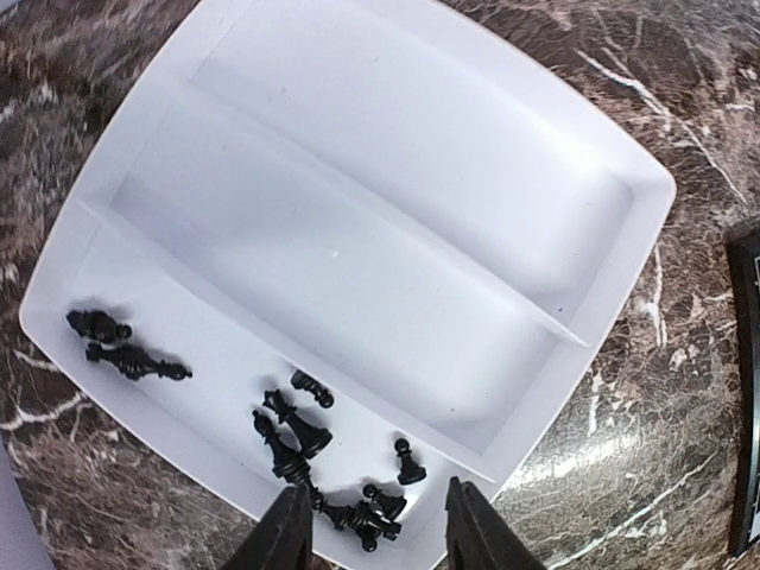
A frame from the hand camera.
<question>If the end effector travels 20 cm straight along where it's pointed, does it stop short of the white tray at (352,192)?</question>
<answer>No.</answer>
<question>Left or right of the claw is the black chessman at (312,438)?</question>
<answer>Pretty sure it's left.</answer>
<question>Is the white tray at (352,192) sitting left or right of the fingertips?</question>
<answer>I'd say left.</answer>
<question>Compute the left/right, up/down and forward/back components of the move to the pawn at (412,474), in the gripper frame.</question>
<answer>Move 1.9 cm right, 8.2 cm down and 7.7 cm forward.</answer>
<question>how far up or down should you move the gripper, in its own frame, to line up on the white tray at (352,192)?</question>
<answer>You'd move 4.8 cm up.</answer>
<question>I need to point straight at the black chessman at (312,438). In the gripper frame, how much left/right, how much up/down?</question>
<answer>It's 3.2 cm left and 6.3 cm down.</answer>
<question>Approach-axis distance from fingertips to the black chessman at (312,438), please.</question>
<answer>8.5 cm forward.</answer>
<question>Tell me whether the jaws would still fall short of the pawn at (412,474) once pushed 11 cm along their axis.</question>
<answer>No.</answer>
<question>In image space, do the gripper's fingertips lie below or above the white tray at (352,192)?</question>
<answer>In the image, the gripper's fingertips are below the white tray at (352,192).</answer>
